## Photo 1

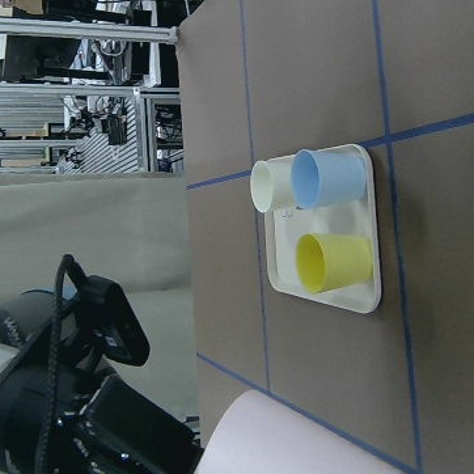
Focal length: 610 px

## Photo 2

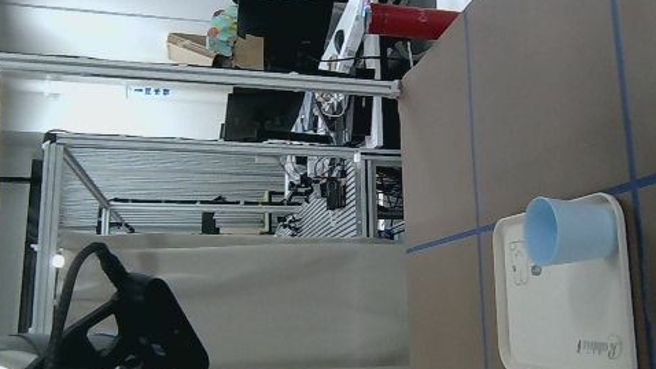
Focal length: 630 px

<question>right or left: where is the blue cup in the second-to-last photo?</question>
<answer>Right</answer>
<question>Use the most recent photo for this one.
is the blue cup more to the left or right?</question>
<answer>Right</answer>
